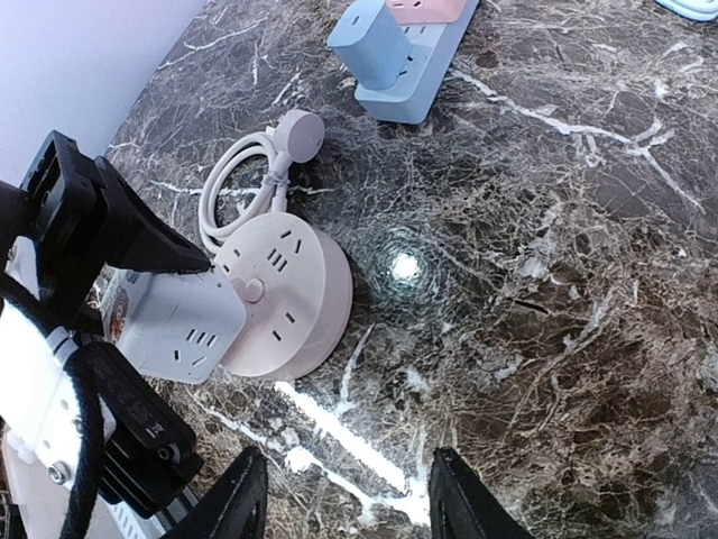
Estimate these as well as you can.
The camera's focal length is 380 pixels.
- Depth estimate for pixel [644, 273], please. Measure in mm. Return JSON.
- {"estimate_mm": 142}
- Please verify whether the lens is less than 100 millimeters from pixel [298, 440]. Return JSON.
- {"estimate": false}
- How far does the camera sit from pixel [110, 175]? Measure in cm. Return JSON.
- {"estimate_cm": 14.0}
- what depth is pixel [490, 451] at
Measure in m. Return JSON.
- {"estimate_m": 0.157}
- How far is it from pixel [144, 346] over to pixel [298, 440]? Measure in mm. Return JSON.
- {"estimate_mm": 105}
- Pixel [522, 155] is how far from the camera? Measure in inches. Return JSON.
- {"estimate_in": 7.5}
